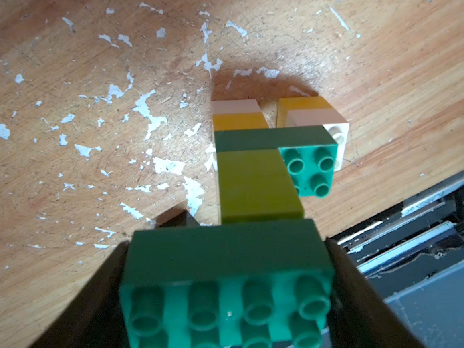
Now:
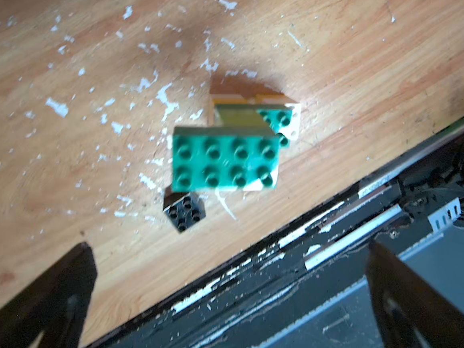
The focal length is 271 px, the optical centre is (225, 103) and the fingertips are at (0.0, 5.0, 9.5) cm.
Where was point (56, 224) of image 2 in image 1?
[23, 259]
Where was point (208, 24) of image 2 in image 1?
[206, 0]
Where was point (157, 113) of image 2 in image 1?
[137, 131]
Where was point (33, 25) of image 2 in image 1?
out of view
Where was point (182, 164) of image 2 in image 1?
[141, 336]
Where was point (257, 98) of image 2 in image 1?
[279, 107]
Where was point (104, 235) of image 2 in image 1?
[86, 268]
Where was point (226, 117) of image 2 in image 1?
[232, 165]
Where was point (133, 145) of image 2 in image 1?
[107, 170]
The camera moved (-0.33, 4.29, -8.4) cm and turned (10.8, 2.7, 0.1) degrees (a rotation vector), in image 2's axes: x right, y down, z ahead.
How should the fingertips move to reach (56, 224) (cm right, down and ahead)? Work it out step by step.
Match in image 1: (23, 259)
Lens distortion: small
With the camera's turn undone = (23, 259) rotated by (-10.8, -2.7, -0.1) degrees = (-30, 346)
Shift in y = 346 - 224 = 122 px
Pixels from centre = 346 - 103 = 243 px
Depth = (focal length * move down - pixels from centre * move ahead) / shift = (271 * 4.29 - 243 * (-8.4)) / 122 = (1162.59 - (-2041.2)) / 122 = 3203.79 / 122 = 26.3 cm
Right of the camera ≈ -16.5 cm
Down from the camera ≈ 10.9 cm
Offset = (right, down, depth) - fingertips = (-16.5, 10.9, 26.3) - (0.0, 5.0, 9.5) = (-16.5, 5.9, 16.8) cm
Between the fingers? no
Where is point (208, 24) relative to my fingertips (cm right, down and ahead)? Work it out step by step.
Match in image 1: (206, 0)
Lens distortion: small
With the camera's turn undone = (206, 0) rotated by (-10.8, -2.7, -0.1) degrees = (194, 55)
Shift in y = 55 - 24 = 31 px
Pixels from centre = 55 - 103 = -48 px
Depth = (focal length * move down - pixels from centre * move ahead) / shift = (271 * 4.29 - (-48) * (-8.4)) / 31 = (1162.59 - 403.2) / 31 = 759.39 / 31 = 24.5 cm
Right of the camera ≈ -1.5 cm
Down from the camera ≈ -6.7 cm
Offset = (right, down, depth) - fingertips = (-1.5, -6.7, 24.5) - (0.0, 5.0, 9.5) = (-1.5, -11.7, 15.0) cm
Between the fingers? no
